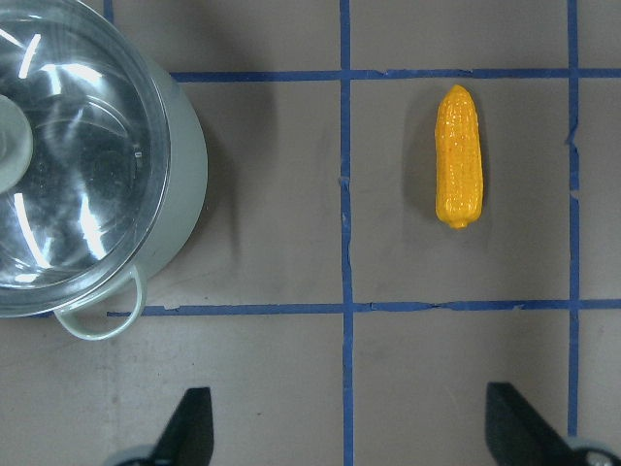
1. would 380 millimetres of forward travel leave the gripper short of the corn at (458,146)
no
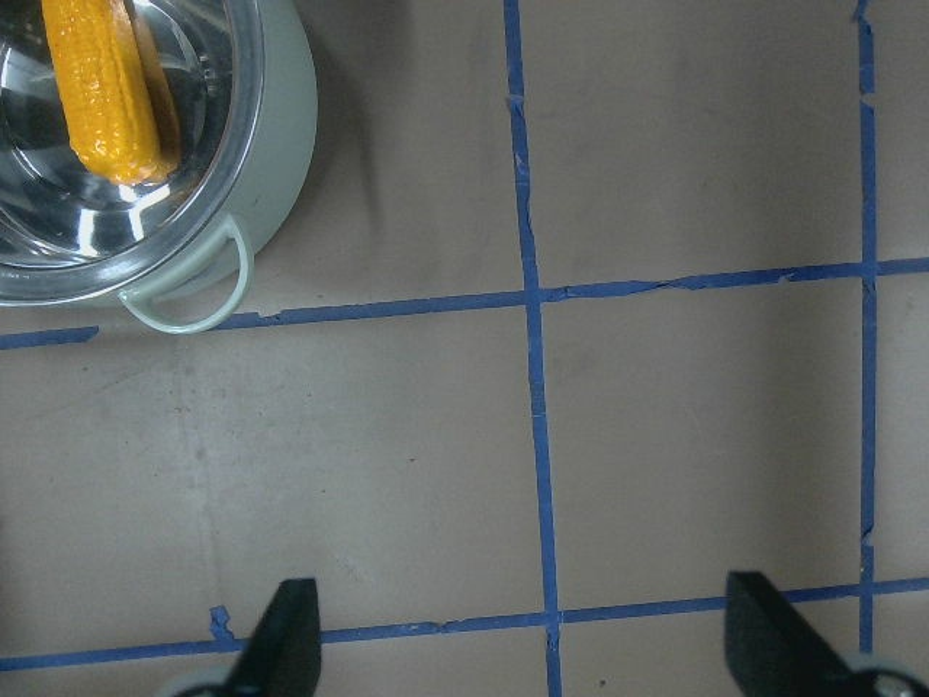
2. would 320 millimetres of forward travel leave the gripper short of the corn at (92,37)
no
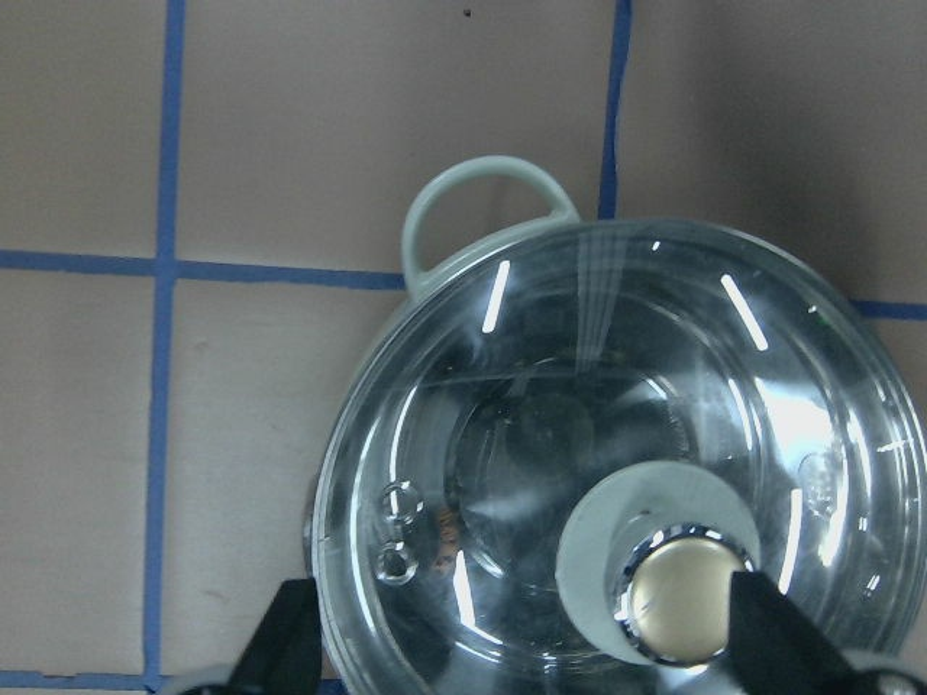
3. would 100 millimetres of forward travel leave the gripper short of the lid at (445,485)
yes
